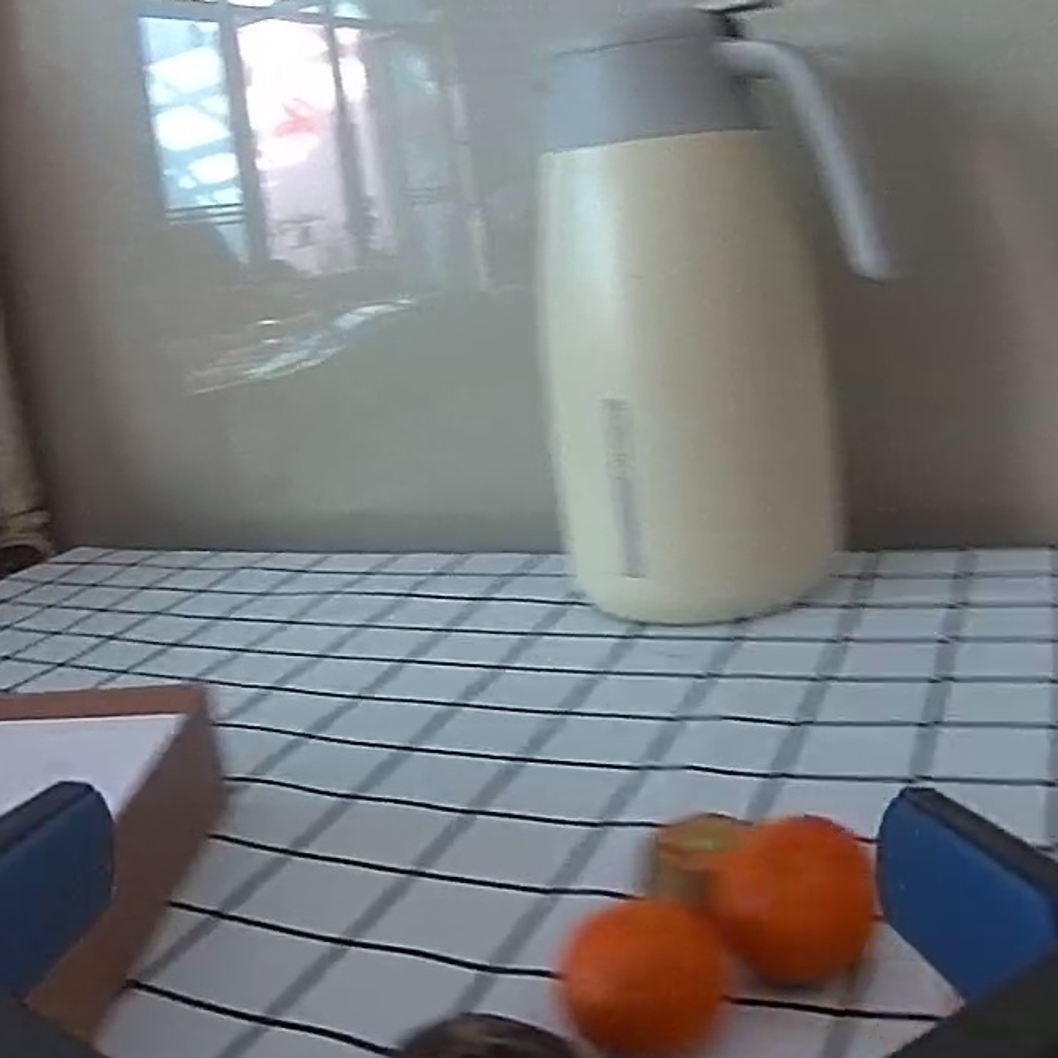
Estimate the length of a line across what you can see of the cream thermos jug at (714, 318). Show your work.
Actual size ≈ 27.0 cm
Edge pixels: (714, 10), (714, 620)
Size in pixels = 620 - 10 = 610 px
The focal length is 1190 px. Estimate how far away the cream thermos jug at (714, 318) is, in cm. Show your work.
Depth = focal length * actual size / size in pixels = 1190 * 27.0 / 610 = 52.7 cm
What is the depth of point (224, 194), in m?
0.747
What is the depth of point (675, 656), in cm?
49.8
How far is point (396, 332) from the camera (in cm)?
71.7
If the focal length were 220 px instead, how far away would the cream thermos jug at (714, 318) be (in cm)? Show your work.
Depth = focal length * actual size / size in pixels = 220 * 27.0 / 610 = 9.7 cm
